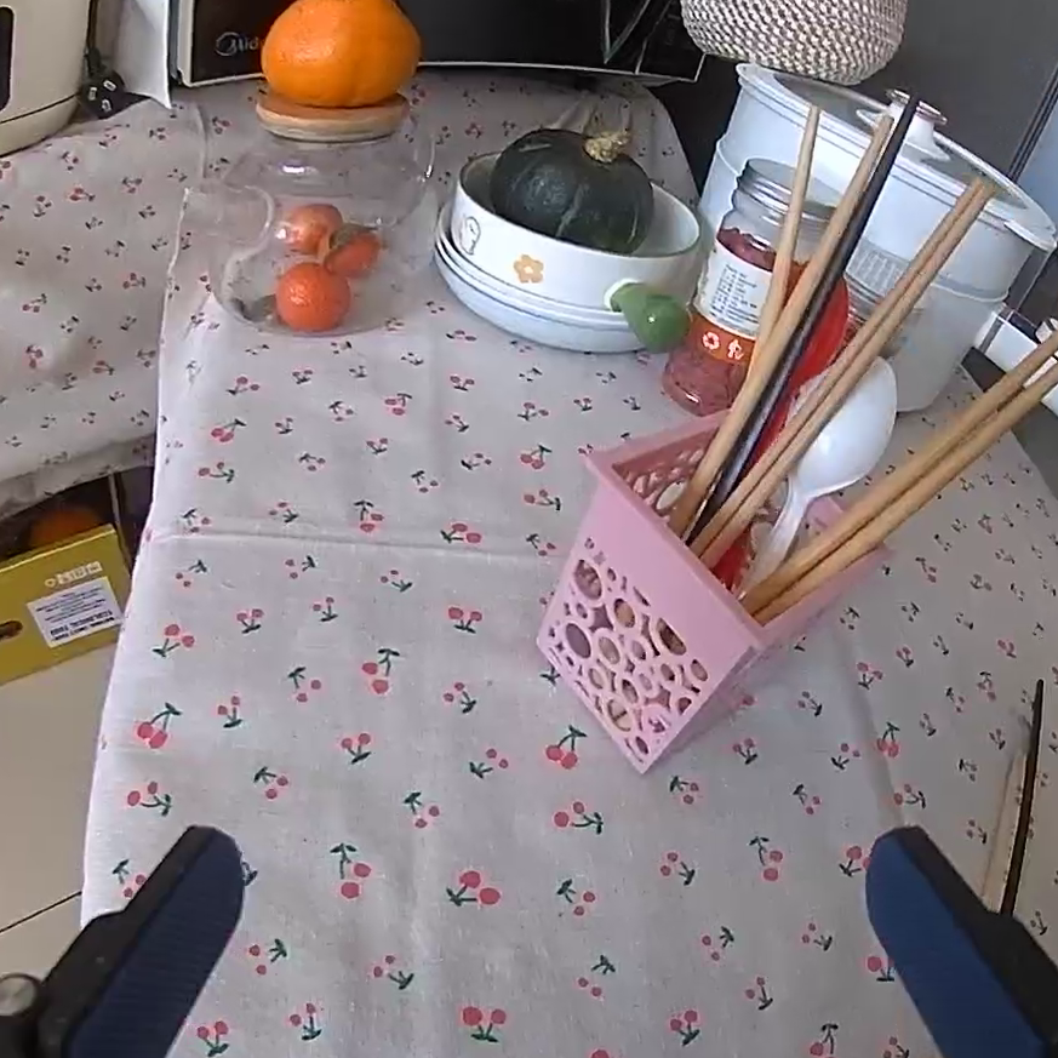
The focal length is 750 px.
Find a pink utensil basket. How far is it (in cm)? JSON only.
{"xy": [641, 630], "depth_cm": 23.7}
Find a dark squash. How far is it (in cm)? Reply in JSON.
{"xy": [573, 187], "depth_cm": 35.9}
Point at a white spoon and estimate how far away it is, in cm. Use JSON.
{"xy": [850, 444], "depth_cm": 22.2}
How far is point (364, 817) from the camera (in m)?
0.239
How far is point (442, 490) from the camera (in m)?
0.329
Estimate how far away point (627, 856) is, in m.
0.251
